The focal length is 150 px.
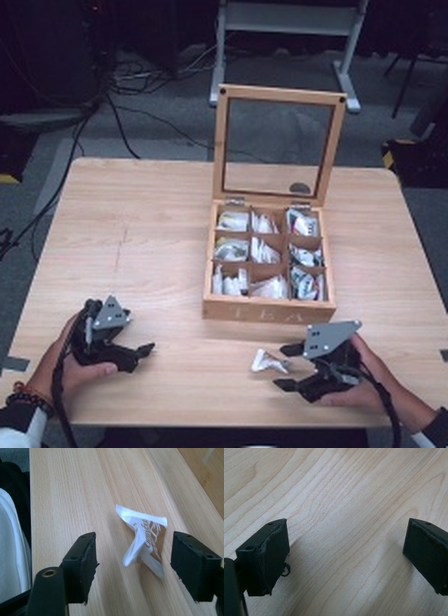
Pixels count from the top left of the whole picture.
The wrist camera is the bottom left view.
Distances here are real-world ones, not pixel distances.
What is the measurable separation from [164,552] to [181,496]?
6.4 cm

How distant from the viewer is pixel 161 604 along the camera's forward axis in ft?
0.355

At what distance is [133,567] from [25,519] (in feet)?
0.582

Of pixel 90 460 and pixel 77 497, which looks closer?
pixel 77 497

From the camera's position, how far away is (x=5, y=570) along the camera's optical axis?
15.8 centimetres

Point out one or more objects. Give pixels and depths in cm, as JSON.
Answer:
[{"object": "crumpled white tea packet", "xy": [145, 540], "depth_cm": 9.8}]

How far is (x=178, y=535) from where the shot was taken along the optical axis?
87 millimetres

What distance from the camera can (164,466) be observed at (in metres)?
0.170

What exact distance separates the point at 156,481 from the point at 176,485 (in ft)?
0.068

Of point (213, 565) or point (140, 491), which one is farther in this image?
point (140, 491)

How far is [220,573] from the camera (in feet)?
0.210

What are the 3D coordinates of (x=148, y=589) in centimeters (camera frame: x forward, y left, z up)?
(11.4, -2.7, -4.4)

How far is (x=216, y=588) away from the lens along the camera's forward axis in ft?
0.215

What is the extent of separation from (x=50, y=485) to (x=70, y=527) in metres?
0.062

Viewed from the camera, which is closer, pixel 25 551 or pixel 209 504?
pixel 209 504

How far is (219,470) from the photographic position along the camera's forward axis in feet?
0.417

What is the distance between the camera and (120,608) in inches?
4.34

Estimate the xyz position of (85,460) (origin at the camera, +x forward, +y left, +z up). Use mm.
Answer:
(186, 32, 86)
